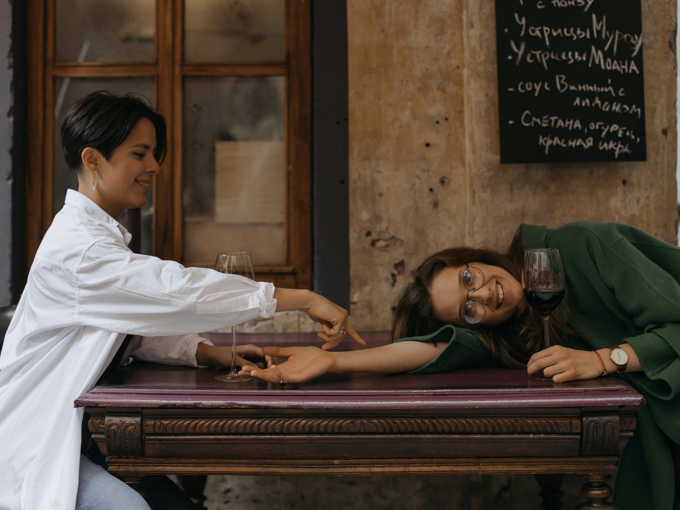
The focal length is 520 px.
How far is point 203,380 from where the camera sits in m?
1.33

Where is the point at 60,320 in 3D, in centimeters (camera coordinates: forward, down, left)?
(126, 16, 69)

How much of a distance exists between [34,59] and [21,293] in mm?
1108

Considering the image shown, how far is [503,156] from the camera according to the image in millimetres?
2328

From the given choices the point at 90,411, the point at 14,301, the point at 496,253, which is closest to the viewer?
the point at 90,411

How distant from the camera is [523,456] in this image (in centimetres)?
120

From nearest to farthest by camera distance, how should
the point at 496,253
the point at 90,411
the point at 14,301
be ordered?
1. the point at 90,411
2. the point at 496,253
3. the point at 14,301

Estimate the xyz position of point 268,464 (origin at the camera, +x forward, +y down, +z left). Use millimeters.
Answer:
(1195, 484, 165)

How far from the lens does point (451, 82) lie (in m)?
2.43

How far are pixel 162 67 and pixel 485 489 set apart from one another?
2.46 meters

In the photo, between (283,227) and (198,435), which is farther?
(283,227)

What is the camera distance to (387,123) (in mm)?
2414

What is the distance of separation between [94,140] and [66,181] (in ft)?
3.88

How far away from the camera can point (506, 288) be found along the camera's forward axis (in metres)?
1.53

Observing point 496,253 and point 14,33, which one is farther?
point 14,33

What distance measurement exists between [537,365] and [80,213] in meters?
1.27

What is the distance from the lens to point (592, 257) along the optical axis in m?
1.61

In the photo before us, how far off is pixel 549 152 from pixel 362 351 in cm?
147

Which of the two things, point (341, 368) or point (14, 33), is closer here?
point (341, 368)

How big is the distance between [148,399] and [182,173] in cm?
153

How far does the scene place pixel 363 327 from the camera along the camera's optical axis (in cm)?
242

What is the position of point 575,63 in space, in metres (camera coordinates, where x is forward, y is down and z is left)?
(2.35, -0.85, -1.05)

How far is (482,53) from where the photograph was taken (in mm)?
2379
